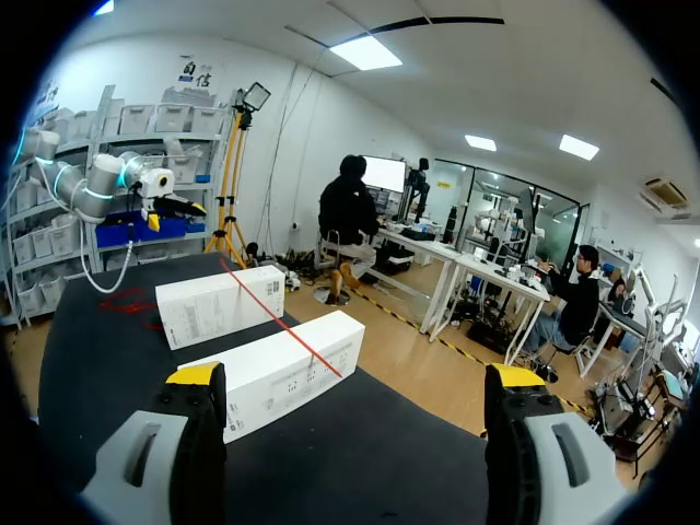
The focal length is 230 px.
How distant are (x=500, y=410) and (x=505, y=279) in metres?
1.651

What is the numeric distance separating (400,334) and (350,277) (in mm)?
697

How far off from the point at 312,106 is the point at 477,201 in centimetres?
444.8

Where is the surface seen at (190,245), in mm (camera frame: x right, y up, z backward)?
(-1654, 223, -1873)

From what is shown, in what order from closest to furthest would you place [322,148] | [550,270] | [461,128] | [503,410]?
[503,410] → [550,270] → [322,148] → [461,128]

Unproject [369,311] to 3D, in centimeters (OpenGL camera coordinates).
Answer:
(12.5, -41.3, -217.5)

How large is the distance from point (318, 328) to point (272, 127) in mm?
2741

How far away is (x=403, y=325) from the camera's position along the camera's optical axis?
2.036 meters

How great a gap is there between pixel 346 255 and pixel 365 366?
964 millimetres

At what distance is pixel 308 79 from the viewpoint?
2.211 metres

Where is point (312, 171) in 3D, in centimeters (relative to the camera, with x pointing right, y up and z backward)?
(-59.9, 132.3, -292.8)

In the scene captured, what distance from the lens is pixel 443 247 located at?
6.259ft

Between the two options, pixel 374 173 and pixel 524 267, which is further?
pixel 374 173

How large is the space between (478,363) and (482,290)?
1.167 m

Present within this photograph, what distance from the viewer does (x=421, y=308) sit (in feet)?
7.878

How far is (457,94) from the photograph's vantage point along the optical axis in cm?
220.3

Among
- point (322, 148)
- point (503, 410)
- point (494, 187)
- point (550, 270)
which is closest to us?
point (503, 410)

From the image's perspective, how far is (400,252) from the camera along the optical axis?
11.014 feet

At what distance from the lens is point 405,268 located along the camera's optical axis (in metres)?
3.560

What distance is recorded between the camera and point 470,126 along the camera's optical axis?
10.212ft

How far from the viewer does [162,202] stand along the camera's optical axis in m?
0.389

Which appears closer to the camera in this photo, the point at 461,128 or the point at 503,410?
the point at 503,410

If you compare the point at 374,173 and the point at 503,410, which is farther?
the point at 374,173
